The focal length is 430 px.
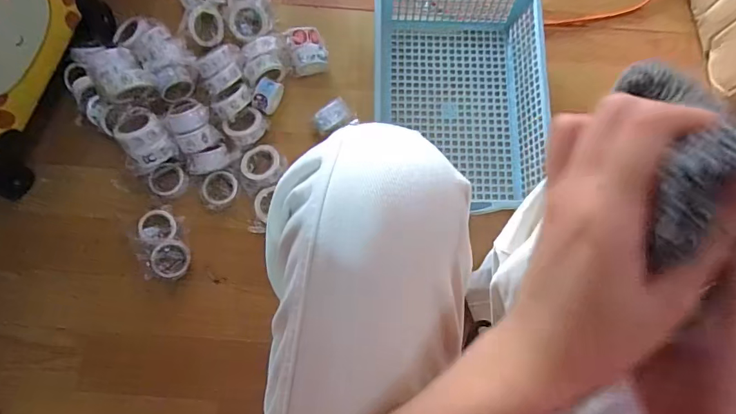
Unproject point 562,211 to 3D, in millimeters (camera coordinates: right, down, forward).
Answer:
(79, 2, 174)

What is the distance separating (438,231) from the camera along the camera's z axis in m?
0.240

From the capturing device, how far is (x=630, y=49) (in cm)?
73.2

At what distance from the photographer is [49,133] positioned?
66.4 centimetres

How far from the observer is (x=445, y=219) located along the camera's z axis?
9.55 inches

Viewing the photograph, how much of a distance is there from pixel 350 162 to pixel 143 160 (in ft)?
1.566

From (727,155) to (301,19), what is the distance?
27.42 inches

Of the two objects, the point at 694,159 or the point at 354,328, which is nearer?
the point at 694,159

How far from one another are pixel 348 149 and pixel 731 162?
17.3 centimetres

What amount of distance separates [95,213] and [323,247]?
70.1cm

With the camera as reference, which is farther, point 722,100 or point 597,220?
point 722,100

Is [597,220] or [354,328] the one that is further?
[354,328]

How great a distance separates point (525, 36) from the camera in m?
0.677

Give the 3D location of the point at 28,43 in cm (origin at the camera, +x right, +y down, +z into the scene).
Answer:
(-44.2, -21.3, 55.9)

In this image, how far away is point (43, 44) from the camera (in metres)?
0.585

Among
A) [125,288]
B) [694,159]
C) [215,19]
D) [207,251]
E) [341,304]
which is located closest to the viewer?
[694,159]

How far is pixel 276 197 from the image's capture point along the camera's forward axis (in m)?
0.287

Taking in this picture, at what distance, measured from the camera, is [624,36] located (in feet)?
2.401

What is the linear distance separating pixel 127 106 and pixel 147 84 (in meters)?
0.054

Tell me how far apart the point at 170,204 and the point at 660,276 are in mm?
647

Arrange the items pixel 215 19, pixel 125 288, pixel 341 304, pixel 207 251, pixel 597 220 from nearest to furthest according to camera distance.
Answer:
pixel 597 220 < pixel 341 304 < pixel 207 251 < pixel 215 19 < pixel 125 288

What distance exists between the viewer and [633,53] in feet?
2.400

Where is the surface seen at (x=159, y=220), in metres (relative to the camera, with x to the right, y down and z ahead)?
(-0.309, 0.021, 0.636)
